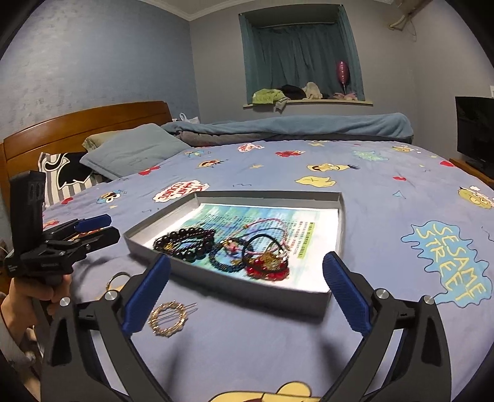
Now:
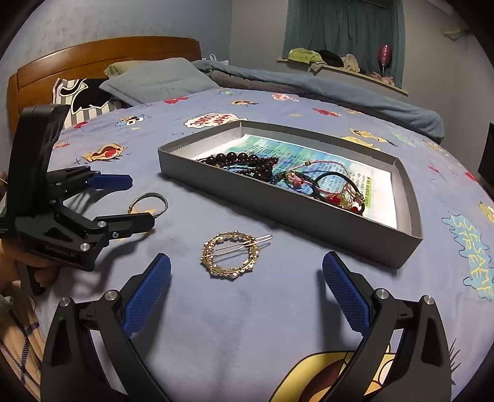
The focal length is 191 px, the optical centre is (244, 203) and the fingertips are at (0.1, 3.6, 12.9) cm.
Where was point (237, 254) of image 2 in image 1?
[173, 318]
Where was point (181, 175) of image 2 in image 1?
[142, 256]
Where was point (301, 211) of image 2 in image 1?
[223, 284]
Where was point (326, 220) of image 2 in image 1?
[243, 289]
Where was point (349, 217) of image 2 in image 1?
[260, 287]
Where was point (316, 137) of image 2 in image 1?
[260, 195]
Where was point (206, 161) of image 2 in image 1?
[161, 240]
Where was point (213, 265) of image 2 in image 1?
[156, 326]
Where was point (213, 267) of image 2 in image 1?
[156, 328]
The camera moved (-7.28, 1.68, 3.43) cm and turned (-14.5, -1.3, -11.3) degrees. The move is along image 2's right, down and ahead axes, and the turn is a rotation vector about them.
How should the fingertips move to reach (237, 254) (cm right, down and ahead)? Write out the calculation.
Same point in image 1: (173, 318)
Lens distortion: too large to triangulate
Depth ~ 13.1 cm
Right of the camera = (x - centre x) * depth / focal length = (237 - 244) * 13.1 / 191 = -0.5 cm
Down from the camera = (y - centre y) * depth / focal length = (254 - 203) * 13.1 / 191 = 3.5 cm
From the fingertips = (right, down, depth) - fingertips = (-0.5, 3.5, 13.1) - (0.1, 3.6, 12.9) = (-0.6, -0.1, 0.2) cm
Would closing now pinch that exact spot? yes
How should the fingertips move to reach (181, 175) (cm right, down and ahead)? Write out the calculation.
Same point in image 1: (142, 256)
Lens distortion: too large to triangulate
Depth ~ 21.0 cm
Right of the camera ~ -7.2 cm
Down from the camera ~ -3.2 cm
From the fingertips = (right, down, depth) - fingertips = (-7.2, -3.2, 21.0) - (0.1, 3.6, 12.9) = (-7.3, -6.8, 8.1) cm
Would closing now pinch that exact spot? no
